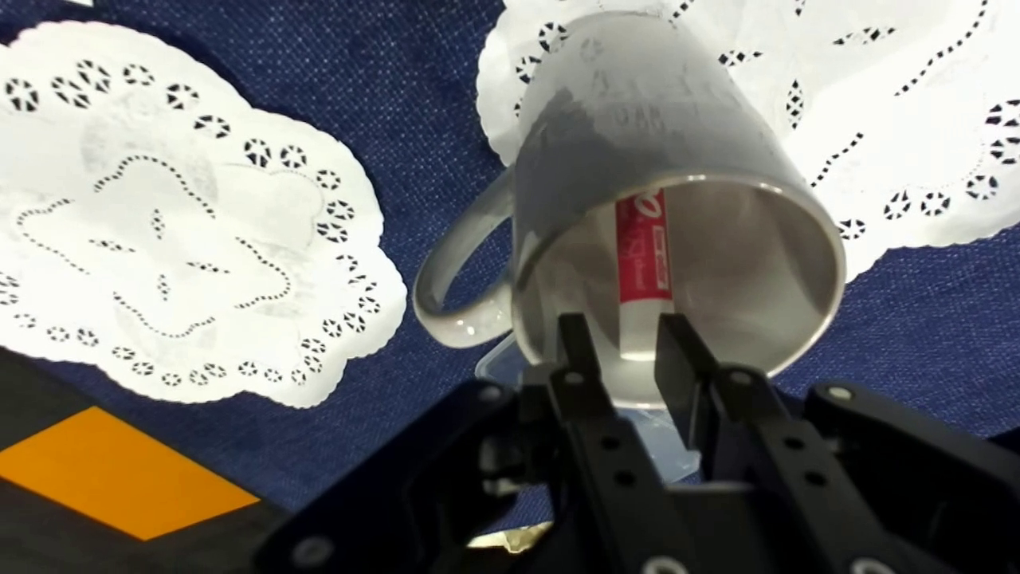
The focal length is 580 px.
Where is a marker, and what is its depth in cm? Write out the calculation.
Position in the image: (642, 246)
Edges: (618, 275), (670, 274)
Size in the image = √((670 − 618)² + (275 − 274)²) = 52 px
Physical size ≈ 1.5 cm
Distance = focal length × physical size / size in the image = 580 × 1.5 / 52 = 16.7 cm
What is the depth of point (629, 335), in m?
0.173
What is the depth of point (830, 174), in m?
0.253
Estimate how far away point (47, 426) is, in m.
1.628
